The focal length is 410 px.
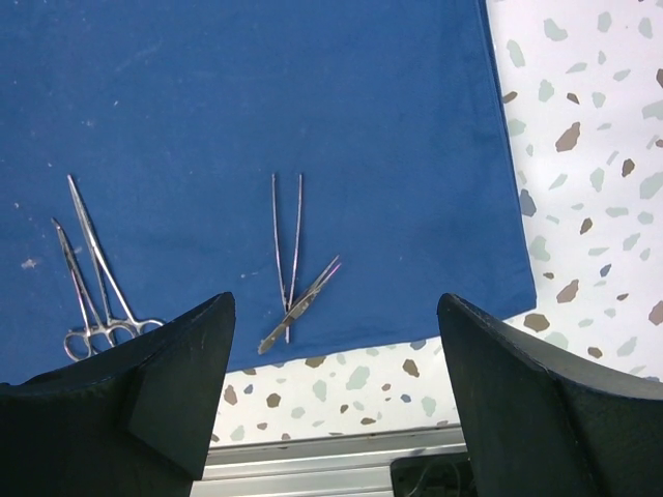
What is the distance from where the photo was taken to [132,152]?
0.985ft

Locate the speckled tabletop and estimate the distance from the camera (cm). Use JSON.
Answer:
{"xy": [591, 186], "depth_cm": 29.7}

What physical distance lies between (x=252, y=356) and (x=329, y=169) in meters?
0.170

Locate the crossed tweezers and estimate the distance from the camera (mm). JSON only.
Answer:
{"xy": [297, 310], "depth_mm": 322}

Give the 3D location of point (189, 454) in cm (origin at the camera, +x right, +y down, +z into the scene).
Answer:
(-3.9, 5.2, 10.5)

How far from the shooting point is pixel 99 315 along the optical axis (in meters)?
0.342

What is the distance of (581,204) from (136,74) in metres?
0.337

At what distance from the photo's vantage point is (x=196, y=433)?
0.360ft

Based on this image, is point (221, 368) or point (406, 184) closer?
point (221, 368)

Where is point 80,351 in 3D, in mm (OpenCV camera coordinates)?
(-228, 85, 354)

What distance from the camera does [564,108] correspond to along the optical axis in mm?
282

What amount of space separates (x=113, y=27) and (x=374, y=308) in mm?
273

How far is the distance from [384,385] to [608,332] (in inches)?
7.47

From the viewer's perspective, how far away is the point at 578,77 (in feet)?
0.905

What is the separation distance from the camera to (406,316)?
316 millimetres

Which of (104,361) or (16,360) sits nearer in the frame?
(104,361)

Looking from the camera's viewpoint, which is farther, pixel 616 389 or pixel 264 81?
pixel 264 81

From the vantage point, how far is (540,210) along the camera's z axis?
30.5cm

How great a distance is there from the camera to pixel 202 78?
0.929 feet
